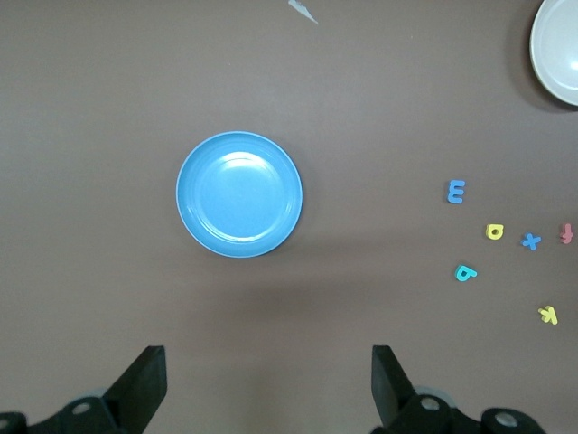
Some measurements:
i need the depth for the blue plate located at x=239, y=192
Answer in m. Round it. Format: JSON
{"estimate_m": 0.56}
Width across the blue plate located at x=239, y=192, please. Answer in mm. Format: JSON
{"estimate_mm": 197}
